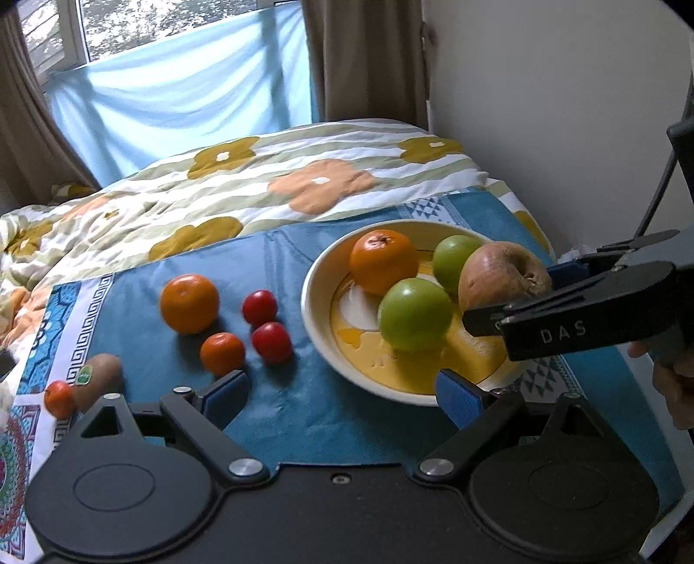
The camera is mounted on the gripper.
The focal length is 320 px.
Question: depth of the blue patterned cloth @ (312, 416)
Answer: About 8.7 inches.

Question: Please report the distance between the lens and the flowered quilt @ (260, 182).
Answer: About 34.2 inches.

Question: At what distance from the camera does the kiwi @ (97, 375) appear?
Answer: About 8.4 inches.

